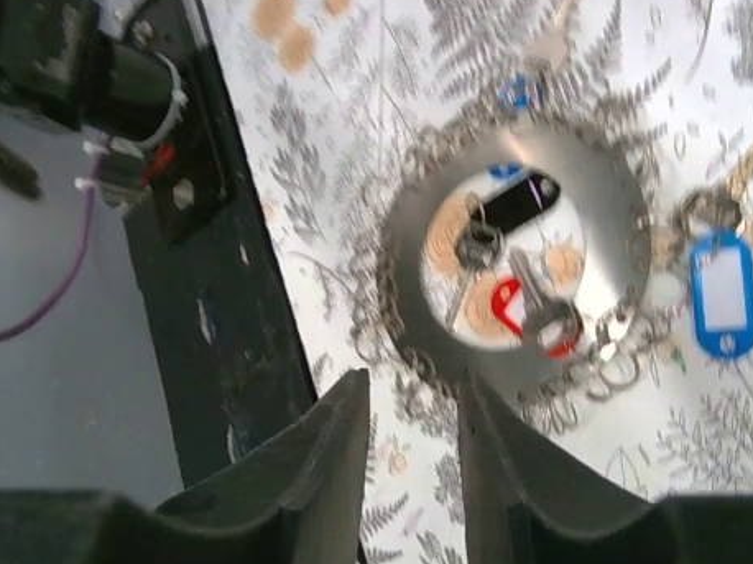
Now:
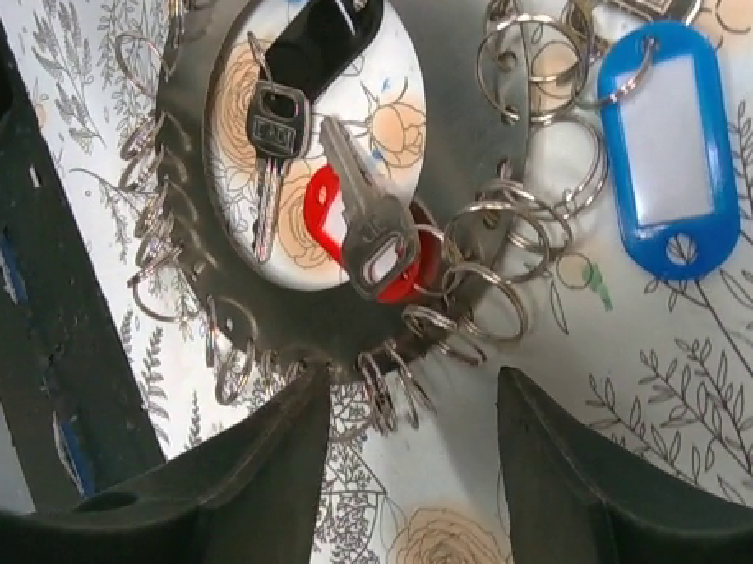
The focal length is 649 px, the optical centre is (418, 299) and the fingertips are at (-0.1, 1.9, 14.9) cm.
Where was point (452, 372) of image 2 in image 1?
[583, 403]
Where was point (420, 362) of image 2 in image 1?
[562, 397]
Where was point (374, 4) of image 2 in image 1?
[554, 190]
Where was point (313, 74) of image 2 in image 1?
[506, 222]
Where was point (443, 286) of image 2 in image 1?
[585, 353]
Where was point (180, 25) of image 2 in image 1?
[418, 179]
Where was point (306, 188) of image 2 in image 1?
[492, 287]
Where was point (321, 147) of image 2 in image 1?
[508, 264]
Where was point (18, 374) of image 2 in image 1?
[197, 395]
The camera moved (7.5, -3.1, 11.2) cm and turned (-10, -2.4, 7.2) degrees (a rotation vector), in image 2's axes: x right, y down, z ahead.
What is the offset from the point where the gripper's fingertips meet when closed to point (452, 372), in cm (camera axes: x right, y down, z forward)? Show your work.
Match in image 1: (583, 403)
Lens distortion: small
Without the rotation = (583, 403) rotated by (10, 2.4, -7.2) degrees = (615, 267)
Parallax in x = 615 - 452 = 163 px
Pixels from centre = 615 - 418 = 197 px
Depth = (focal length * move right - pixels from centre * move ahead) / parallax = (649 * 7.5 - 197 * 11.2) / 163 = (4867.5 - 2206.4) / 163 = 2661.1 / 163 = 16.3 cm
Right of the camera = (x - centre x) * depth / focal length = (452 - 418) * 16.3 / 649 = 0.9 cm
Down from the camera = (y - centre y) * depth / focal length = (372 - 299) * 16.3 / 649 = 1.8 cm
Offset = (right, down, depth) - fingertips = (0.9, 1.8, 16.3) - (-0.1, 1.9, 14.9) = (1.0, -0.1, 1.4) cm
If I closed now, would that point be between the fingertips? maybe
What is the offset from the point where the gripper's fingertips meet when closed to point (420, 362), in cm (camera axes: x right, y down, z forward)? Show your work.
Match in image 1: (562, 397)
Lens distortion: small
Without the rotation = (562, 397) rotated by (10, 2.4, -7.2) degrees = (594, 263)
Parallax in x = 594 - 420 = 174 px
Pixels from centre = 594 - 418 = 176 px
Depth = (focal length * move right - pixels from centre * move ahead) / parallax = (649 * 7.5 - 176 * 11.2) / 174 = (4867.5 - 1971.2) / 174 = 2896.3 / 174 = 16.6 cm
Right of the camera = (x - centre x) * depth / focal length = (420 - 418) * 16.6 / 649 = 0.1 cm
Down from the camera = (y - centre y) * depth / focal length = (362 - 299) * 16.6 / 649 = 1.6 cm
Offset = (right, down, depth) - fingertips = (0.1, 1.6, 16.6) - (-0.1, 1.9, 14.9) = (0.2, -0.3, 1.7) cm
If I closed now, would that point be between the fingertips? maybe
